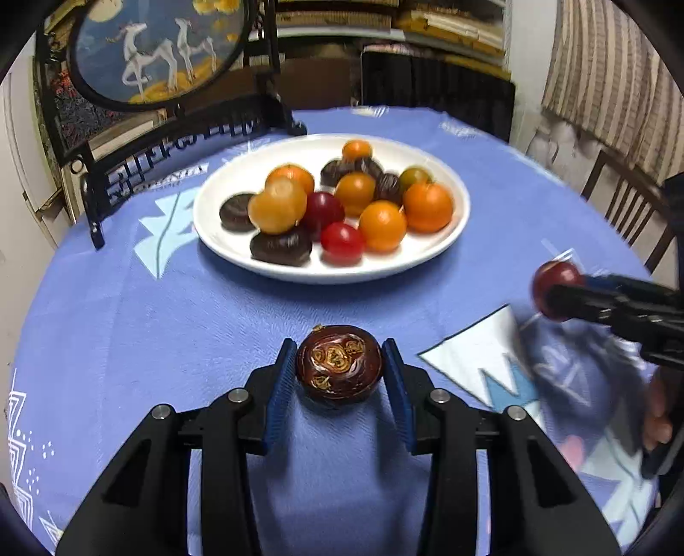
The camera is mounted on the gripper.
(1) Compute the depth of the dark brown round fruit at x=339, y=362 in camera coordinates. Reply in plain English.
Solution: 109 millimeters from the camera.
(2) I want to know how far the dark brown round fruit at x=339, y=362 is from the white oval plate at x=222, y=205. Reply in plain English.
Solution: ~173 millimeters
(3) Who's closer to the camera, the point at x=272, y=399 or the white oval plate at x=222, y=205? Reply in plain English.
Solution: Should be the point at x=272, y=399.
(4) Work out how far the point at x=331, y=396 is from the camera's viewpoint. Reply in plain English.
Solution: Close to 103 millimeters.
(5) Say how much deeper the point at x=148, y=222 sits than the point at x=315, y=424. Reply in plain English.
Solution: 124 millimeters farther.
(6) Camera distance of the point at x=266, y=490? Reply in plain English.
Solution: It's about 98 millimeters away.
